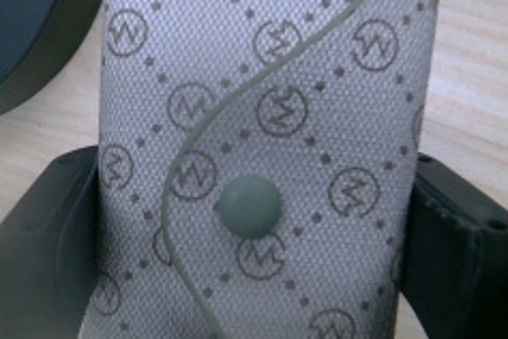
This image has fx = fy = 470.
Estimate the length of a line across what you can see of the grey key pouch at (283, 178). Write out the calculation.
True size ≈ 4.9 cm
Opposite edges: (98, 165), (411, 188)
Apparent size = √((411 − 98)² + (188 − 165)²) = 314 px
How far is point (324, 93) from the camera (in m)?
0.07
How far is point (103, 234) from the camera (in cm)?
7.7
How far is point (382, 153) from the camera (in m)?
0.07
